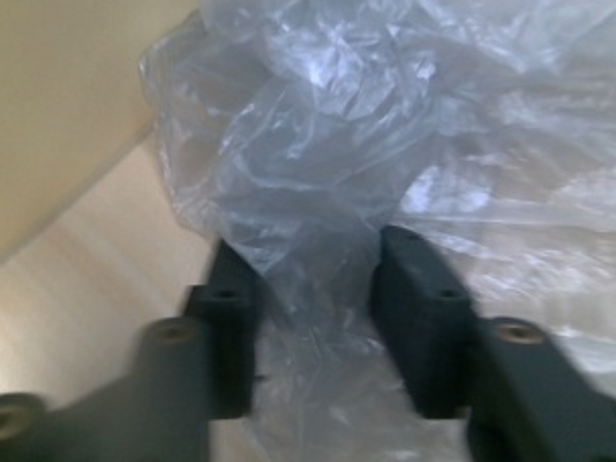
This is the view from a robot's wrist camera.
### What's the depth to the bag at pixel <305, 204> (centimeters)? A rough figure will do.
9 centimeters.

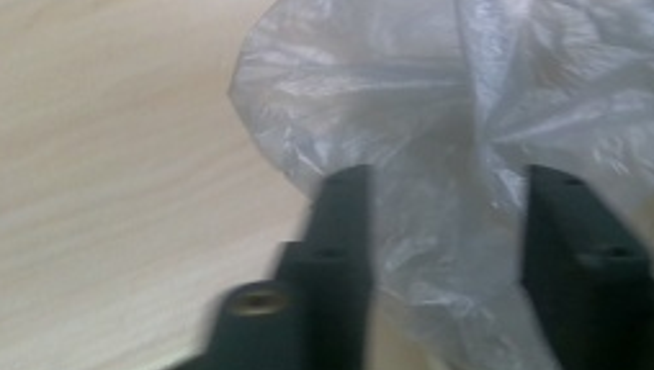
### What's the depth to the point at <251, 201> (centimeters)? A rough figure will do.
29 centimeters.

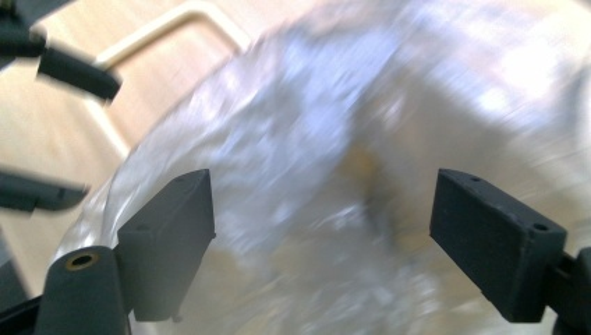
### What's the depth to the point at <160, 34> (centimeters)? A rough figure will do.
33 centimeters.

